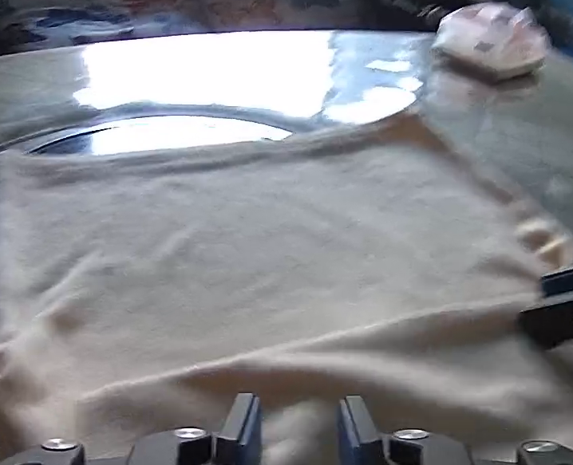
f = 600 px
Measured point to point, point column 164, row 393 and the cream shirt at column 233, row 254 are 11 cm apart.
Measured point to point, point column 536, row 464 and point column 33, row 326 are 19 cm apart.
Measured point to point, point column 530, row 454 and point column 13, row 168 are 32 cm apart.
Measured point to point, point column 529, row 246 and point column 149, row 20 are 160 cm apart.
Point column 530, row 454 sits 9 cm from the camera.
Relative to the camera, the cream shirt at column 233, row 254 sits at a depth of 28 cm.
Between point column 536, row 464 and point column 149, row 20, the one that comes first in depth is point column 536, row 464.
